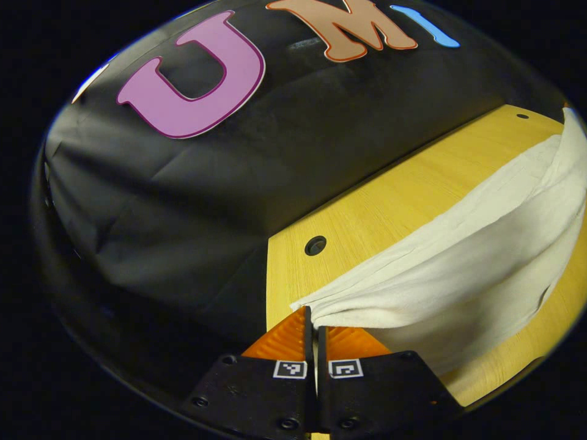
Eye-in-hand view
[request] What depth would a depth sensor at the camera report for the yellow wooden table located at column 389, row 195? (in cm) Round it. Leave out the unit.
[reply] 42
[request] Not the pixel distance, the real one: how far is the spot at column 330, row 84 from the yellow wooden table located at column 389, row 195? (in cm) Round it. Leave out the unit.
[reply] 33
[request] What's the camera depth reading for the spot at column 330, row 84? (in cm) Round it. Leave out the unit.
[reply] 33
[request] distance from camera to the spot at column 235, row 340? (in cm) Round it. Leave out the unit.
[reply] 59
[request] The spot at column 249, row 207 — depth? (in cm) Round it. Leave out the unit.
[reply] 50
